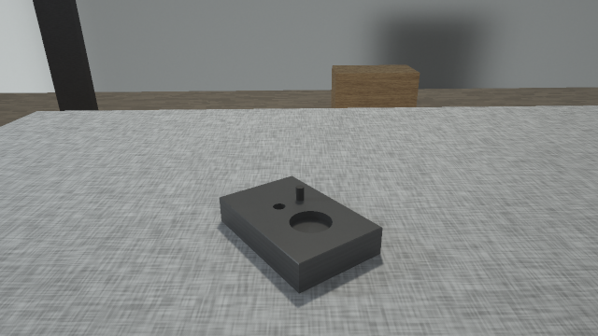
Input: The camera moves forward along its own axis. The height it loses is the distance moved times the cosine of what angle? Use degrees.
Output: About 67 degrees
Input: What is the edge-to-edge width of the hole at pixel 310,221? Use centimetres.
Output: About 3 cm
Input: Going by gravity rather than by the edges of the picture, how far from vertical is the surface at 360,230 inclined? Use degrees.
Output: About 89 degrees
